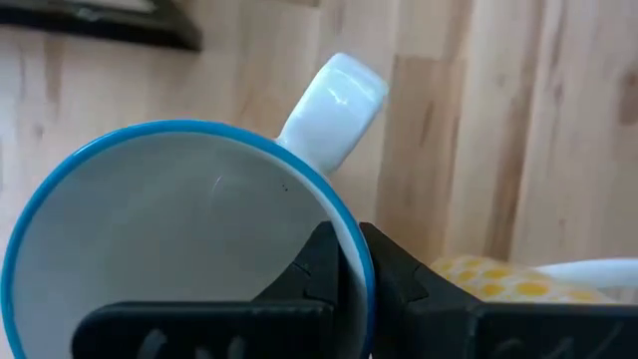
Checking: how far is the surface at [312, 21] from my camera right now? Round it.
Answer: approx. 0.18m
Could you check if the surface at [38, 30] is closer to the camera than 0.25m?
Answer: yes
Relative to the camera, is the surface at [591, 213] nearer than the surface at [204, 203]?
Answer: no
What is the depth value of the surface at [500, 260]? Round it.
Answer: approx. 0.20m
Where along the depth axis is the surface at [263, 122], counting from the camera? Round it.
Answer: approx. 0.18m
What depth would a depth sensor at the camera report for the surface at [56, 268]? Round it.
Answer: approx. 0.08m
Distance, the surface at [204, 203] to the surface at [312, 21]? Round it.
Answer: approx. 0.13m
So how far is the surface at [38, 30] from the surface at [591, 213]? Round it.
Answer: approx. 0.34m
